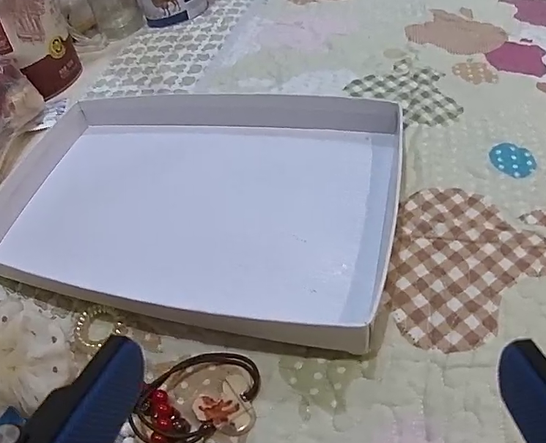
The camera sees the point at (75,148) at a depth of 43.6 cm.
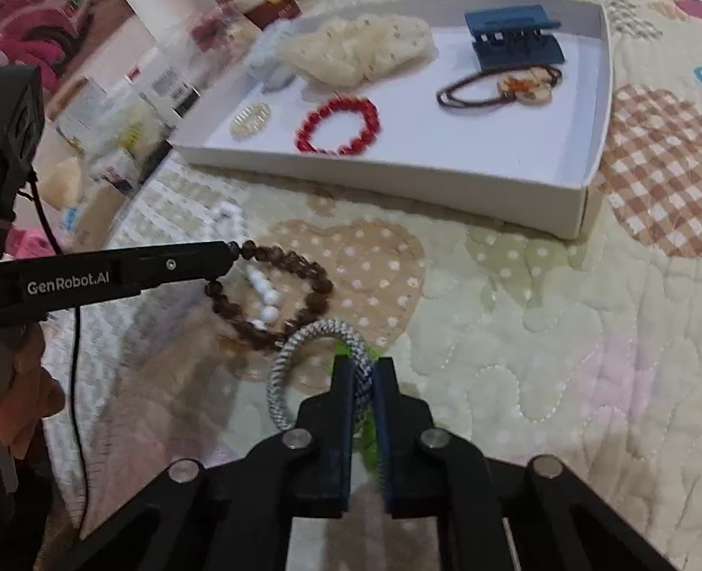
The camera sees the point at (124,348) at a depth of 23.5 cm.
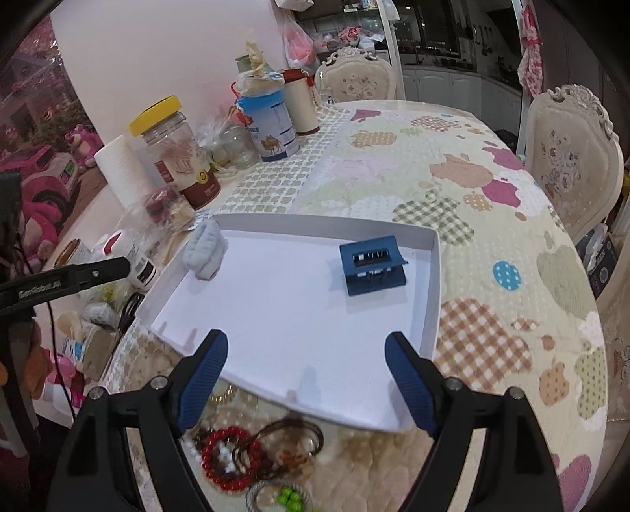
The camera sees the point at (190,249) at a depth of 31.0 cm.
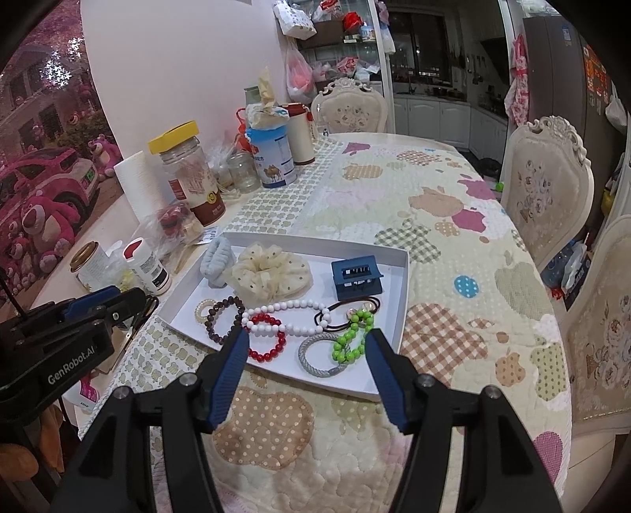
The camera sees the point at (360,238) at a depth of 40.7 cm.
